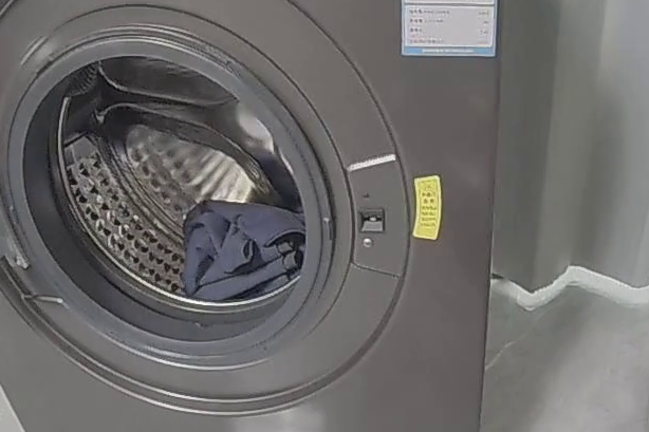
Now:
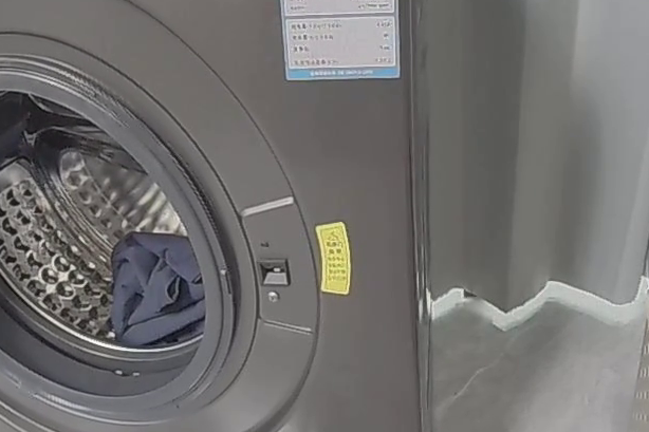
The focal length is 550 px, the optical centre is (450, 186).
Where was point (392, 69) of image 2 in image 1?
[489, 49]
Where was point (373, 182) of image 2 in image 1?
[464, 144]
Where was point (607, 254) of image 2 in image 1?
[627, 239]
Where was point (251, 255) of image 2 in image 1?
[352, 205]
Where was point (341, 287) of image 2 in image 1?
[431, 233]
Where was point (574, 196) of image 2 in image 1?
[597, 185]
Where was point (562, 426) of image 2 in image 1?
[587, 393]
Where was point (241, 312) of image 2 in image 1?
[336, 257]
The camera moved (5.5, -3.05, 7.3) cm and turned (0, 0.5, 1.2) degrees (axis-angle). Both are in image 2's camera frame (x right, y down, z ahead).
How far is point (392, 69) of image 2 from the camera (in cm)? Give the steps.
Same point in image 1: (489, 49)
Lens distortion: small
Corrected for the turn = (489, 49) rotated by (0, -0.5, -1.2) degrees = (481, 48)
Disparity in x = 481 − 392 = 89 px
Pixels from centre = 481 − 450 = 31 px
Depth = (focal length × move right − pixels from centre × move ahead) / disparity = (550 × 5.5 − 31 × 7.3) / 89 = (3025 − 226.3) / 89 = 2798.7 / 89 = 31.4 cm
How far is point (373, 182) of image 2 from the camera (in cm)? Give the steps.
Same point in image 1: (464, 144)
Lens distortion: small
Corrected for the turn = (464, 144) rotated by (0, -0.5, -1.2) degrees = (458, 144)
Disparity in x = 458 − 373 = 85 px
Pixels from centre = 458 − 450 = 8 px
Depth = (focal length × move right − pixels from centre × move ahead) / disparity = (550 × 5.5 − 8 × 7.3) / 85 = (3025 − 58.4) / 85 = 2966.6 / 85 = 34.9 cm
